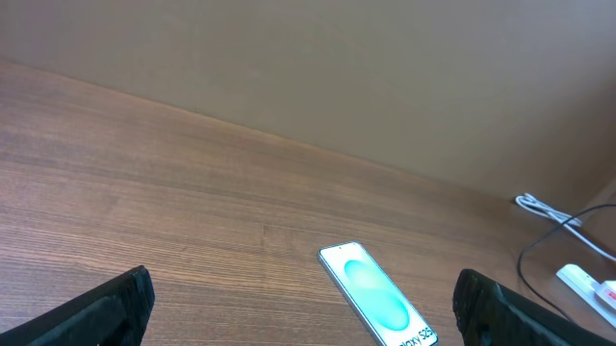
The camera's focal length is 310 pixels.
Can you tell me the distance from the gripper's fingers to the phone at 397,325?
27.2 centimetres
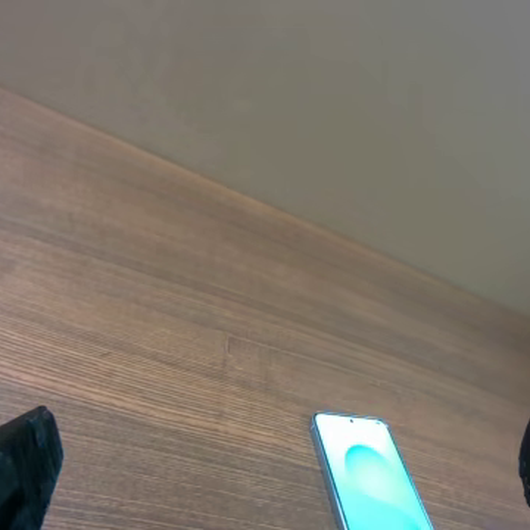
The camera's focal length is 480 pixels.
Can you tell me the distance from the gripper's fingers to the phone at 374,495?
25.6 centimetres
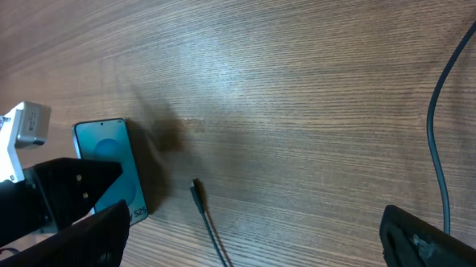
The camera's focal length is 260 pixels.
Can you tell me the distance from the gripper's fingers to the phone at 101,135?
31.1 centimetres
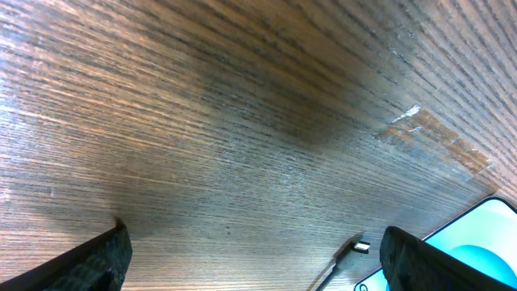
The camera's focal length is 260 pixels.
Can you tell me the distance from the gripper's fingers to the phone at 477,238?
16.6 centimetres
